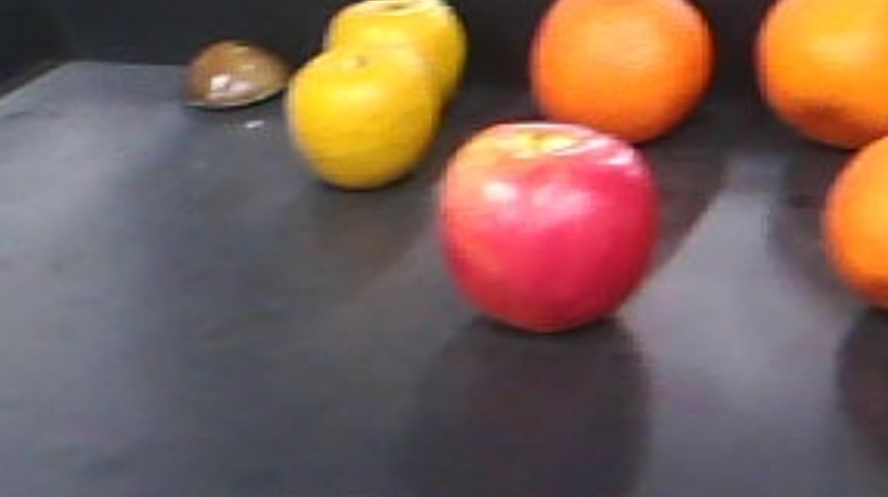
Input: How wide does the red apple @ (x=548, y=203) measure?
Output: 9.1 cm
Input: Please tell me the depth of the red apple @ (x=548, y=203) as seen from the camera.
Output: Roughly 62.5 cm.
